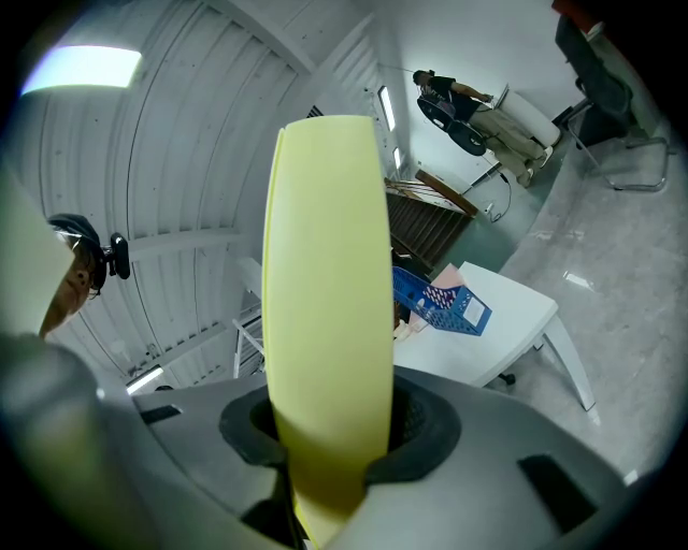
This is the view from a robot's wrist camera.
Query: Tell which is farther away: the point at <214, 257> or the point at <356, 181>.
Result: point at <214, 257>
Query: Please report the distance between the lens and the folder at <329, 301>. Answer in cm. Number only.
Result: 6
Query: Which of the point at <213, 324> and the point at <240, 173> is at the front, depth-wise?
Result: point at <240, 173>
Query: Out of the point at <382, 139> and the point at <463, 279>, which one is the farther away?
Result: point at <382, 139>
